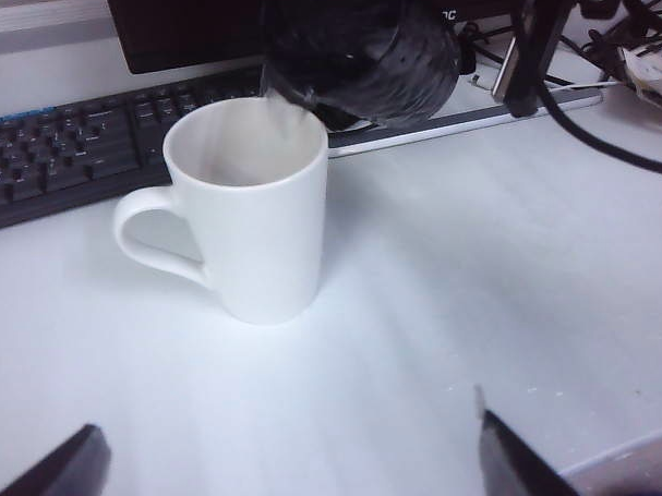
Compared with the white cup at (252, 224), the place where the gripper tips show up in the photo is lower.
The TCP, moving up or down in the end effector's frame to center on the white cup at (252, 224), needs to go 3.7 centimeters down.
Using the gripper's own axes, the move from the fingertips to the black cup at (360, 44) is 1.8 centimeters to the right, 4.6 centimeters up and 17.5 centimeters forward.
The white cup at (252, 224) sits 16.6 centimeters from the gripper's fingertips.
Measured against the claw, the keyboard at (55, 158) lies left.
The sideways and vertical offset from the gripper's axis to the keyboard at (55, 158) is 22.5 centimeters to the left and 6.3 centimeters down.
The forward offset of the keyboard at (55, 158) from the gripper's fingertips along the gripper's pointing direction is 32.1 centimeters.
